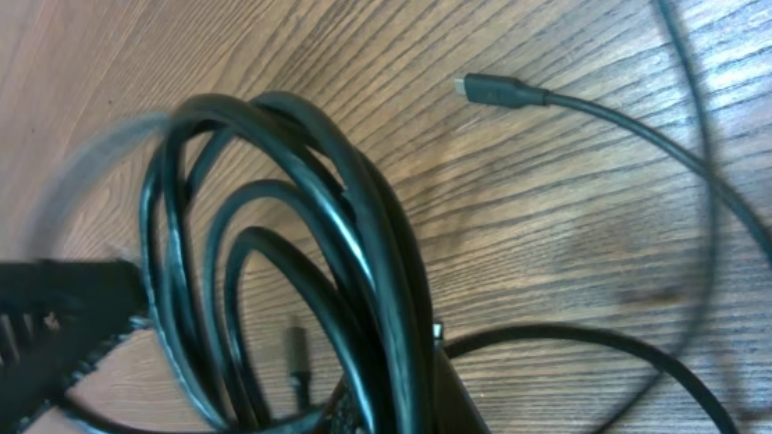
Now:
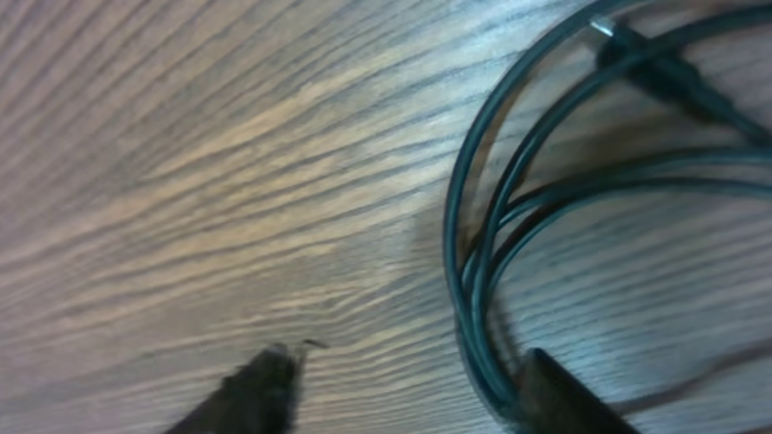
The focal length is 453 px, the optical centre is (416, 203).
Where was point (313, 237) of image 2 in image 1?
[759, 144]
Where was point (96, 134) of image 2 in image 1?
[478, 58]
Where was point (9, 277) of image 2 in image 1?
hidden
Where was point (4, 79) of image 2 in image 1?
[391, 20]
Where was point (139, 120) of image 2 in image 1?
[533, 35]
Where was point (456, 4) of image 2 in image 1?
out of view
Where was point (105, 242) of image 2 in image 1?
[461, 171]
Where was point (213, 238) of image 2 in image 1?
[603, 157]
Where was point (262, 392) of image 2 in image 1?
on the gripper
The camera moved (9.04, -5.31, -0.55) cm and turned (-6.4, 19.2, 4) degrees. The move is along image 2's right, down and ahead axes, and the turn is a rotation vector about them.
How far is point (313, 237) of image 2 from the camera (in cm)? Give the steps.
In image 1: (759, 144)
Lens distortion: small
Without the rotation = (759, 144) rotated by (6.4, -19.2, -4) degrees = (561, 90)
Shift in x = 561 − 313 = 248 px
Pixels from centre = 561 − 416 = 145 px
Depth = (focal length × move right − pixels from centre × move ahead) / shift = (453 × 9.04 − 145 × (-0.55)) / 248 = (4095.12 − (-79.75)) / 248 = 4174.87 / 248 = 16.8 cm
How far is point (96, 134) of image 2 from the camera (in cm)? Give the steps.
In image 1: (478, 58)
Lens distortion: small
Without the rotation = (478, 58) rotated by (6.4, -19.2, -4) degrees = (311, -2)
Shift in x = 311 − 96 = 215 px
Pixels from centre = 311 − 416 = -105 px
Depth = (focal length × move right − pixels from centre × move ahead) / shift = (453 × 9.04 − (-105) × (-0.55)) / 215 = (4095.12 − 57.75) / 215 = 4037.37 / 215 = 18.8 cm
